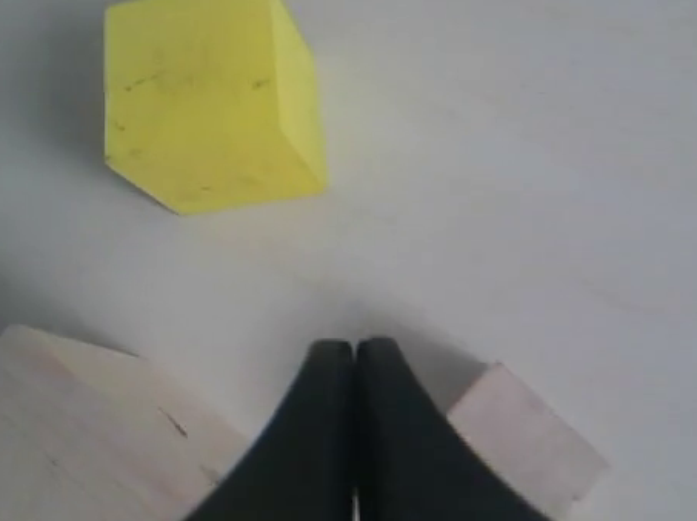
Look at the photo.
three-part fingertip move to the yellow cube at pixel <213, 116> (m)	left: 0.042, up: 0.010, forward: 0.133
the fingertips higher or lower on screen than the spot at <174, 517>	higher
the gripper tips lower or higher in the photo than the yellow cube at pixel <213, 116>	lower
